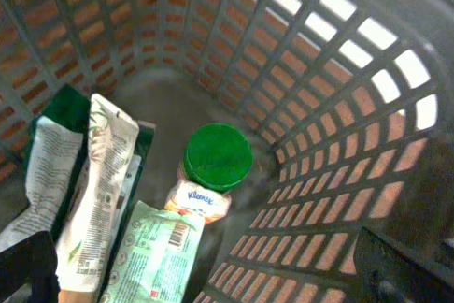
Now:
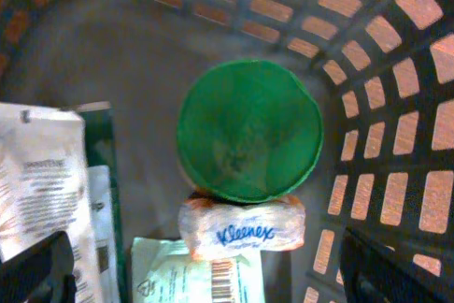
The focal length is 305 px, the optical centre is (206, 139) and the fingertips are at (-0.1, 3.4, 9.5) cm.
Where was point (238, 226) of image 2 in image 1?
[198, 193]
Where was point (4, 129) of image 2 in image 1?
[110, 115]
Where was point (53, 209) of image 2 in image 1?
[114, 161]
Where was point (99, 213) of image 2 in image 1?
[127, 179]
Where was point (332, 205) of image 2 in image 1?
[253, 224]
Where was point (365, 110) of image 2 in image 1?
[287, 179]
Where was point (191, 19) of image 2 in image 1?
[217, 102]
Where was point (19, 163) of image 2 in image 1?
[111, 132]
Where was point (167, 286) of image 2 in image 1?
[148, 226]
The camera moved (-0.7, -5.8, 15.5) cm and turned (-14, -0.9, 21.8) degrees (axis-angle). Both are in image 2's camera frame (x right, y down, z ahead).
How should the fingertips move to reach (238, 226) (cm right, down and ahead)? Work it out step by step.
In image 1: (198, 193)
Lens distortion: small
With the camera's turn undone = (198, 193) rotated by (14, 0.9, -21.8) degrees = (209, 118)
Disparity in y = 118 - 226 = -108 px
Pixels from centre = 118 - 139 = -21 px
Depth = (focal length * move down - pixels from centre * move ahead) / disparity = (305 * (-5.8) - (-21) * 15.5) / (-108) = (-1769 - (-325.5)) / (-108) = -1443.5 / (-108) = 13.4 cm
Right of the camera = (x - centre x) * depth / focal length = (238 - 206) * 13.4 / 305 = 1.4 cm
Down from the camera = (y - centre y) * depth / focal length = (226 - 139) * 13.4 / 305 = 3.8 cm
Offset = (right, down, depth) - fingertips = (1.4, 3.8, 13.4) - (-0.1, 3.4, 9.5) = (1.5, 0.4, 3.9) cm
Between the fingers? no
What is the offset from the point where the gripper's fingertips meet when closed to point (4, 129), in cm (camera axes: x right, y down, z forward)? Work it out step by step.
In image 1: (110, 115)
Lens distortion: small
With the camera's turn undone = (110, 115) rotated by (14, 0.9, -21.8) degrees = (95, 78)
Disparity in x = 95 - 4 = 91 px
Pixels from centre = 95 - 206 = -111 px
Depth = (focal length * move right - pixels from centre * move ahead) / disparity = (305 * (-0.7) - (-111) * 15.5) / 91 = (-213.5 - (-1720.5)) / 91 = 1507 / 91 = 16.6 cm
Right of the camera: about -11.2 cm
Down from the camera: about -0.5 cm
Offset = (right, down, depth) - fingertips = (-11.2, -0.5, 16.6) - (-0.1, 3.4, 9.5) = (-11.1, -3.9, 7.1) cm
Between the fingers? no
